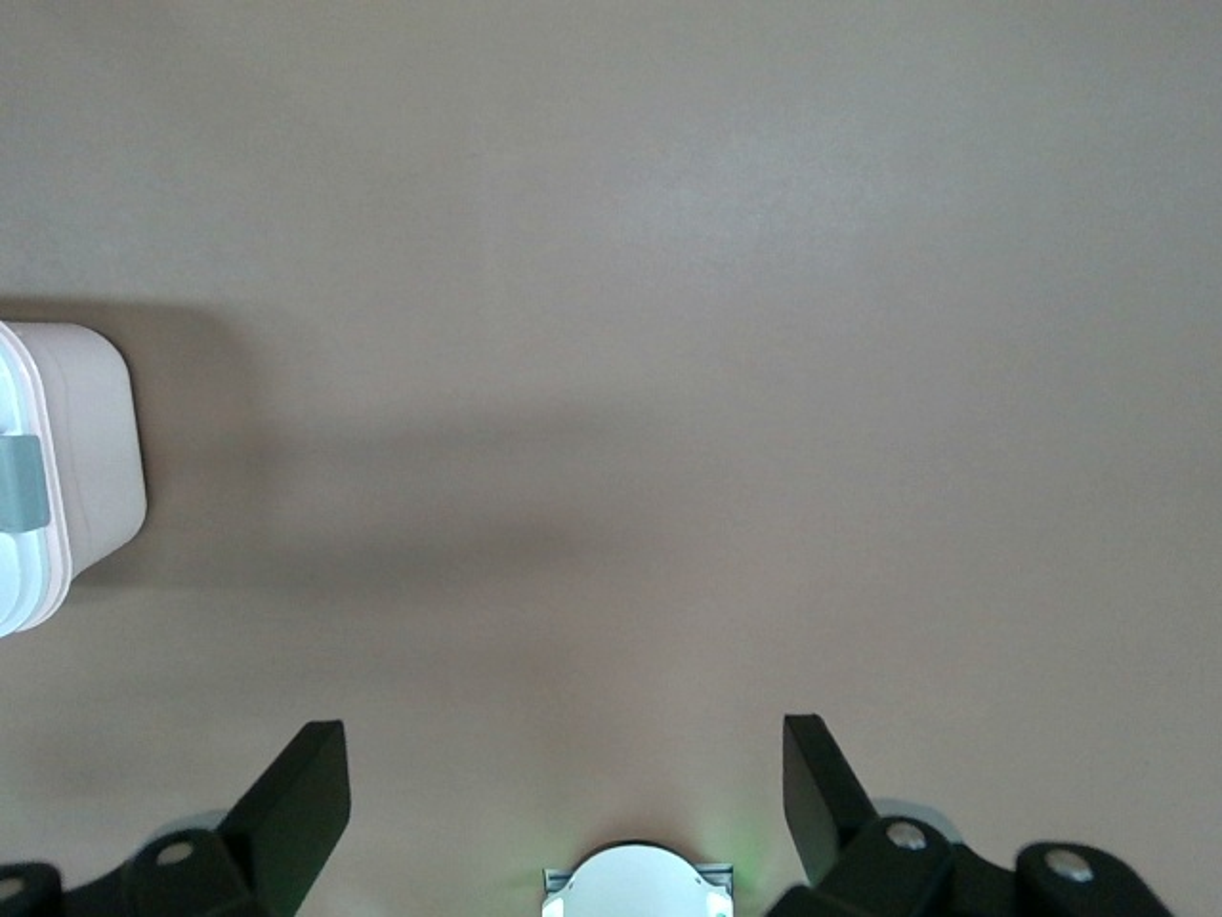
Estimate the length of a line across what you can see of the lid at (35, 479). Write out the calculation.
True span ≈ 18.3 cm
Endpoints: (35, 365), (35, 623)
Span in pixels = 623 − 365 = 258 px
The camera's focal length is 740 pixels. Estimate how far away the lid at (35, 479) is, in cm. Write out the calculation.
Distance = focal length × true span / span in pixels = 740 × 18.3 / 258 = 52.5 cm
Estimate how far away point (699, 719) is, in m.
0.689
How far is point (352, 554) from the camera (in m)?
0.661
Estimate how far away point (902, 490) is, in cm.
63.2
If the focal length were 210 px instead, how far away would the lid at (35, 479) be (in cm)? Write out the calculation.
Distance = focal length × true span / span in pixels = 210 × 18.3 / 258 = 14.9 cm
